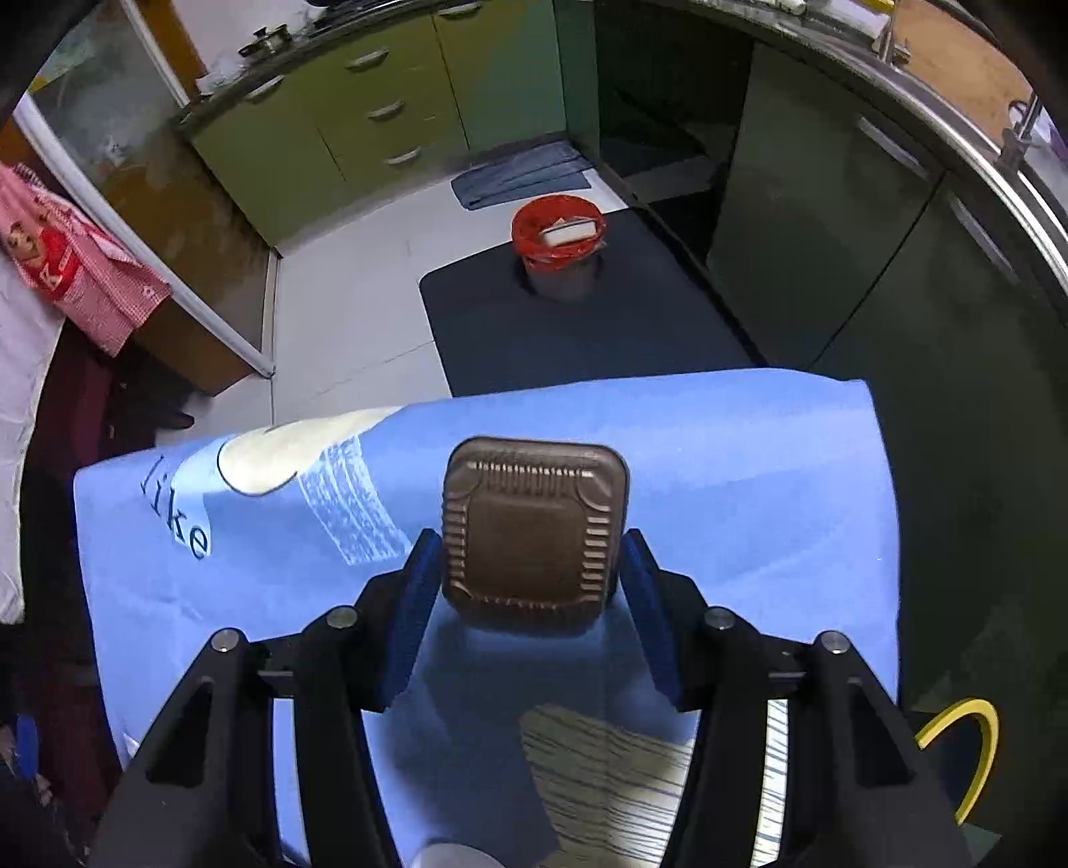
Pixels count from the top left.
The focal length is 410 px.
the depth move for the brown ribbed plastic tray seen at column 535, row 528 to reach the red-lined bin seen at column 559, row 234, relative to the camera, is farther
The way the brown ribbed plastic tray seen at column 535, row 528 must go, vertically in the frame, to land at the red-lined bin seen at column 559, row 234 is up.
